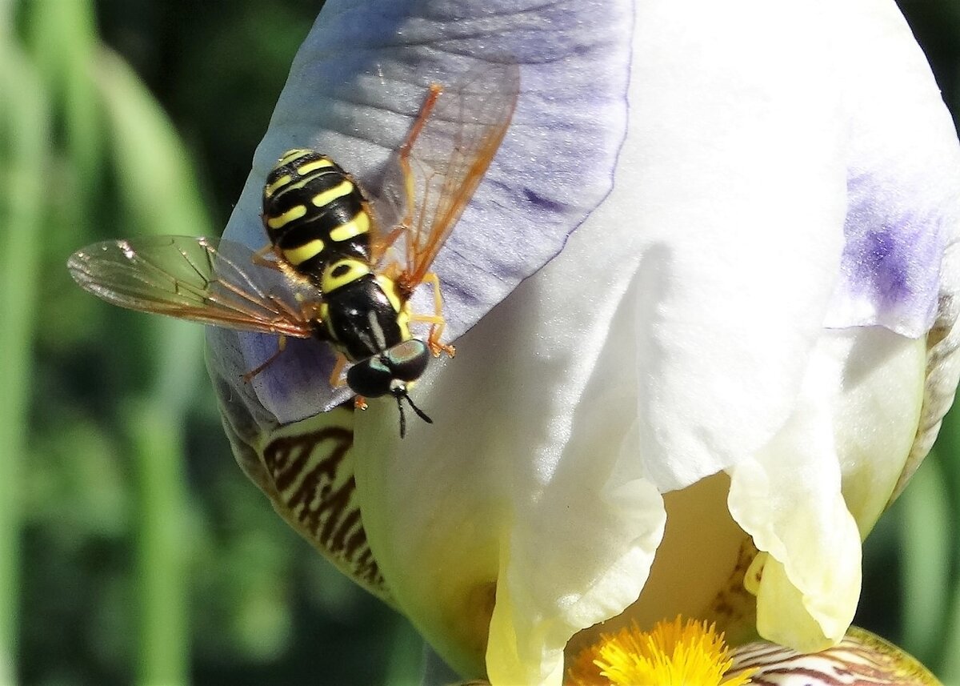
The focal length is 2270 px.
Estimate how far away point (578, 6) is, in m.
0.101
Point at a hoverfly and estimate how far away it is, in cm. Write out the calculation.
Position in the image: (332, 248)
Edge pixels: (110, 302), (509, 125)
Span in pixels = √((509 − 110)² + (302 − 125)²) = 436 px
Real span ≈ 2.1 cm
Depth = focal length × real span / span in pixels = 2270 × 2.1 / 436 = 10.9 cm
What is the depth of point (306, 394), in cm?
11.0
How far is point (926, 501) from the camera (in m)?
0.150
